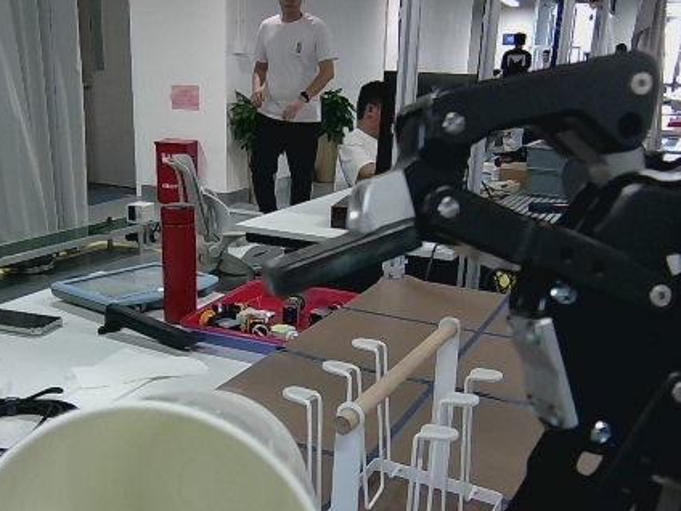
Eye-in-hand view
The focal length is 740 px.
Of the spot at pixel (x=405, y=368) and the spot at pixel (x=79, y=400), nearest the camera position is the spot at pixel (x=405, y=368).
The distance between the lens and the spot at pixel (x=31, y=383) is 109.0 cm.
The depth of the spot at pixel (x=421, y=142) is 18.1 cm.
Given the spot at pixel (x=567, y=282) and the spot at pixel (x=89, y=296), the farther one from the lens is the spot at pixel (x=89, y=296).
